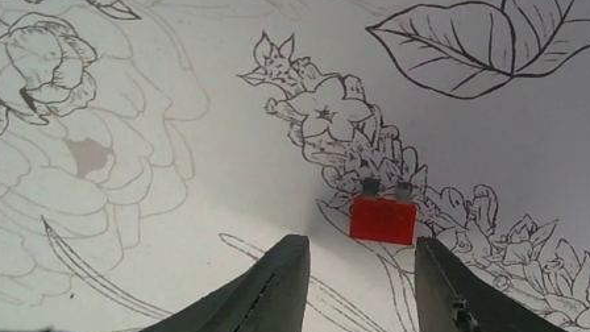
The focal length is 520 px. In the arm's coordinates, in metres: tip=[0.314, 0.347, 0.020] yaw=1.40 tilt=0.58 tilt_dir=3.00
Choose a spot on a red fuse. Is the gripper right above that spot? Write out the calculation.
Red fuse: pixel (378, 219)
Where the gripper would land: (350, 241)
Offset right in the image ≈ 0.008 m
Offset up in the image ≈ 0.006 m
Image right, in the arm's axes = (cos(yaw), sin(yaw)) = (cos(1.40), sin(1.40)) = (0.170, 0.985)
Image up, in the arm's axes = (-sin(yaw), cos(yaw)) = (-0.985, 0.170)
Move = offset right × image right + offset up × image up = 0.008 × (0.170, 0.985) + 0.006 × (-0.985, 0.170) = (-0.005, 0.009) m
Target = tip + move = (0.314, 0.347) + (-0.005, 0.009) = (0.309, 0.356) m
Length of the move = √((-0.005)² + 0.009²) = 0.010 m
Lined up (within 0.02 m)? 0.010 < 0.02, so yes
